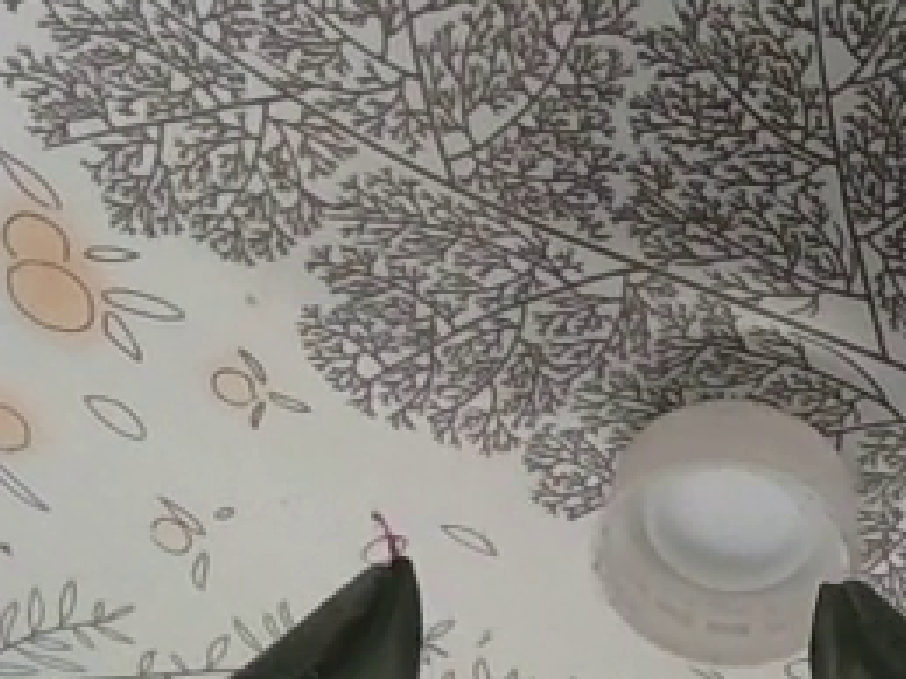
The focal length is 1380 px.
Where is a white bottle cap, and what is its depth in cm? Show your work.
Pixel: (729, 519)
Endpoints: (611, 499), (850, 567)
Apparent size = √((850 − 611)² + (567 − 499)²) = 248 px
Actual size ≈ 3.0 cm
Distance = focal length × actual size ÷ apparent size = 1380 × 3.0 ÷ 248 = 16.7 cm
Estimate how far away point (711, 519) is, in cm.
16.6
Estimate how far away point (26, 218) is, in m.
0.163
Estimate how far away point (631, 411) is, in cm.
16.5
